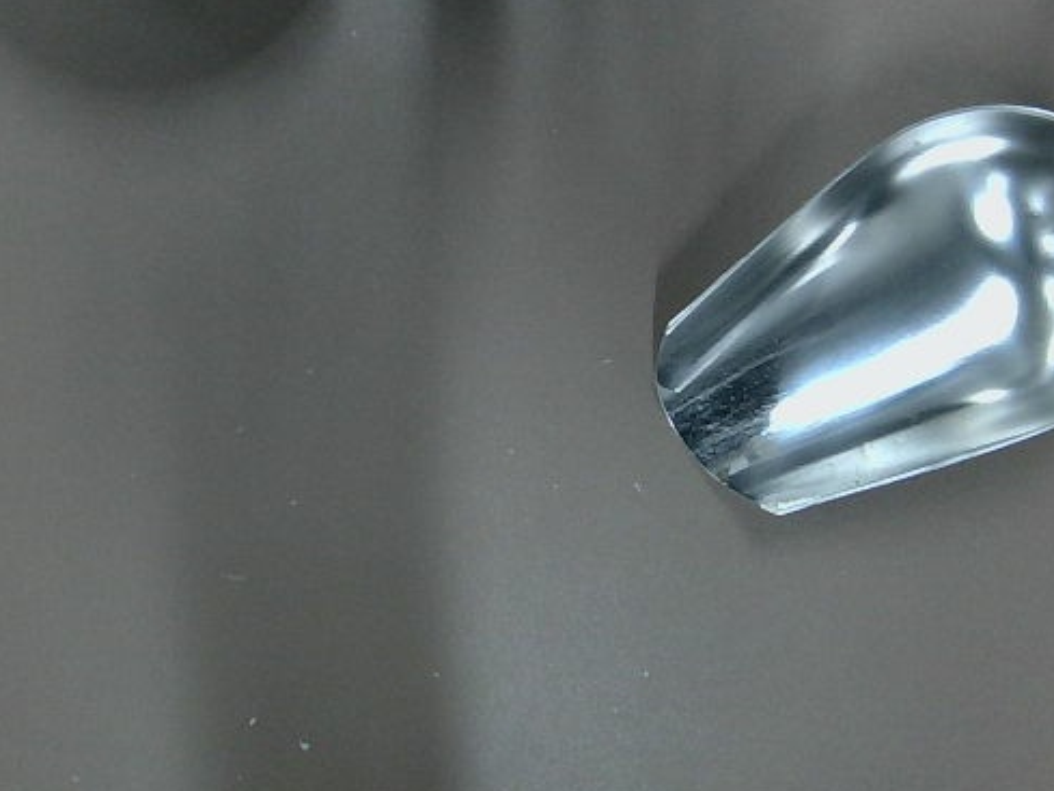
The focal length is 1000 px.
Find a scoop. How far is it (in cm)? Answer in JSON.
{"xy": [964, 294], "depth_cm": 30.1}
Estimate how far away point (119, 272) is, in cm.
32.9
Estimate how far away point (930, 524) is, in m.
0.328
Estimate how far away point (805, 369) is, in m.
0.310
